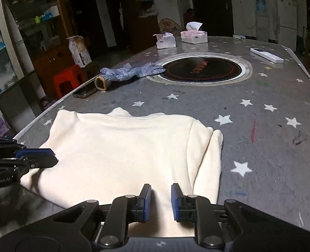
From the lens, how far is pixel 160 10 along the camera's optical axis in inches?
144.60

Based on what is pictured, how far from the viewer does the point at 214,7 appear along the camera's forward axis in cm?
372.9

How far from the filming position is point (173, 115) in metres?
0.247

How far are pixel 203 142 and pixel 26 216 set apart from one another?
0.259m

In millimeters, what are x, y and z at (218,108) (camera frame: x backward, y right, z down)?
(-289, 108, -31)

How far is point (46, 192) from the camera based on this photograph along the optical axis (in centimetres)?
18.5

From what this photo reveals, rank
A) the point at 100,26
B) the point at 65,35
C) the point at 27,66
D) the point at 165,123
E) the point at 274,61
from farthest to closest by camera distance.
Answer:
the point at 100,26, the point at 65,35, the point at 27,66, the point at 274,61, the point at 165,123

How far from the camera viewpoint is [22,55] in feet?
4.630

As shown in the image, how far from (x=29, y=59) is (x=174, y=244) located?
221.9cm

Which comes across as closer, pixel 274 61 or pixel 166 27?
pixel 274 61

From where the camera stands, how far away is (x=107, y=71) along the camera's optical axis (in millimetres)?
467

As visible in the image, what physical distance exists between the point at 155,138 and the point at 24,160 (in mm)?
174

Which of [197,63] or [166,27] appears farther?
[166,27]

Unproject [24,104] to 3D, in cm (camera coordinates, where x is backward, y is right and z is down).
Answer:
(-159.7, -149.9, -29.3)

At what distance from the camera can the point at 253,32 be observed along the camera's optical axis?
3.625m

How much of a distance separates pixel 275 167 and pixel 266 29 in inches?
190.55

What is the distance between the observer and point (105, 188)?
0.562 feet
